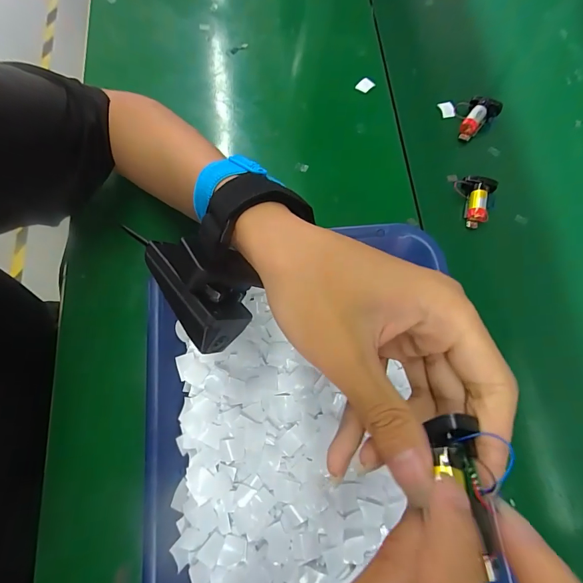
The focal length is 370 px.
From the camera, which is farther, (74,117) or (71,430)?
(71,430)

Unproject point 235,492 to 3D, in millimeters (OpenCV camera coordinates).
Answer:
(-42, 151, 276)

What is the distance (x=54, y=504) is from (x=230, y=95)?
1.405 ft

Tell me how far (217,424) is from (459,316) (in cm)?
21.3

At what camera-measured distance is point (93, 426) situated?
32.8 centimetres

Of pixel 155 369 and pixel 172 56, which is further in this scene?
pixel 172 56

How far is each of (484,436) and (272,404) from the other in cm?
18.4

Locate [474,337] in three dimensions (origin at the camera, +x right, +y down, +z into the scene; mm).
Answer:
(71, 18, 143)

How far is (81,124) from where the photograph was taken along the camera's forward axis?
0.26 m

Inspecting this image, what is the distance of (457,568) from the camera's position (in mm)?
98

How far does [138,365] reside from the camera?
34.3 centimetres

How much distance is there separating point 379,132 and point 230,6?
0.26 meters

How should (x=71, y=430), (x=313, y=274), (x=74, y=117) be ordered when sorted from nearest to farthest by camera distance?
1. (x=313, y=274)
2. (x=74, y=117)
3. (x=71, y=430)

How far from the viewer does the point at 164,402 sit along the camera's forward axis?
29.3 centimetres

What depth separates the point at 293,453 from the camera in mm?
285

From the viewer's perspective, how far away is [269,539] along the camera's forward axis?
0.882ft

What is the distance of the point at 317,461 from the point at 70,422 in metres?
0.22

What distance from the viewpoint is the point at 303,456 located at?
0.28 m

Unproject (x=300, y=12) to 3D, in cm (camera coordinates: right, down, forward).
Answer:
(1.1, -34.5, 45.6)

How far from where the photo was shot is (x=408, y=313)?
0.15 m

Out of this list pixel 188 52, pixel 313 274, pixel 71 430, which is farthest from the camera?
pixel 188 52

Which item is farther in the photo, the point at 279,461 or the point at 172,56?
the point at 172,56

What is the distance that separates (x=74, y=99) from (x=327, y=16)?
34.1cm
